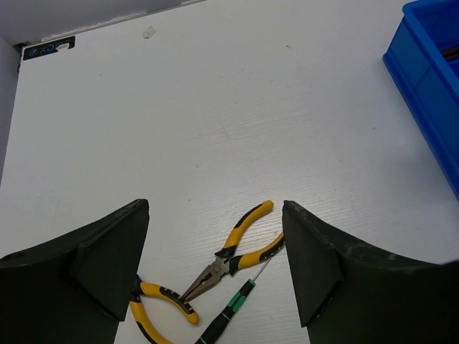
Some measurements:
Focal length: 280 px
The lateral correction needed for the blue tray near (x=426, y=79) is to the right.
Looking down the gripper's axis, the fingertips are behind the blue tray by 23.6 cm.
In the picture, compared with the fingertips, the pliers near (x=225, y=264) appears lower.
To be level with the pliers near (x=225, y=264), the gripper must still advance 5.0 cm.
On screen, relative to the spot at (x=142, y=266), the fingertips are higher.
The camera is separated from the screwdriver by 31.4 cm.
